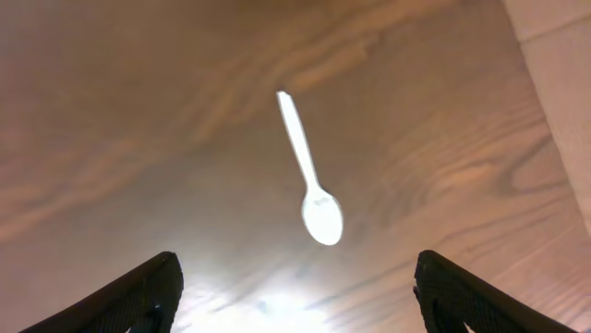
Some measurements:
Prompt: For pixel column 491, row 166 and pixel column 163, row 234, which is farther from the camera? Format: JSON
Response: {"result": "pixel column 491, row 166"}

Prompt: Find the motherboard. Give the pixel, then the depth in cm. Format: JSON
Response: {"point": null, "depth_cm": null}

